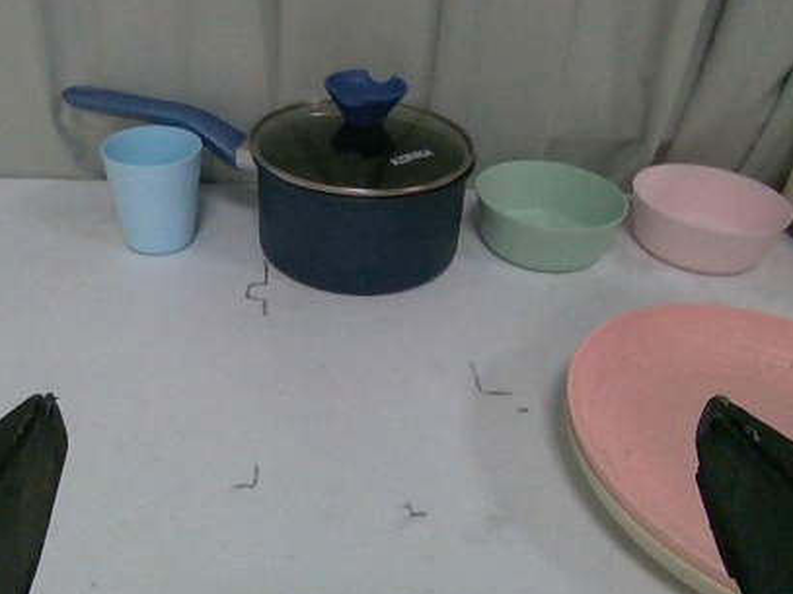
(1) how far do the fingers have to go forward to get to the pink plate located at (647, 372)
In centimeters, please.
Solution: 29.6 centimeters
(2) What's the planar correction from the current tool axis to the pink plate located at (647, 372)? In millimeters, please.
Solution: right 211 millimeters / down 243 millimeters
